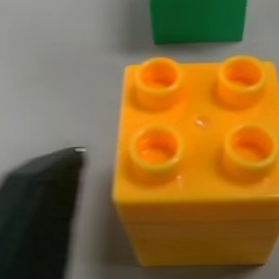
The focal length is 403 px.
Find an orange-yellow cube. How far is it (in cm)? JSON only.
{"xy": [204, 159], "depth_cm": 7.8}
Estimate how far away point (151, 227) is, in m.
0.08
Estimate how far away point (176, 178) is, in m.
0.08
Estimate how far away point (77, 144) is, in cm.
11.4
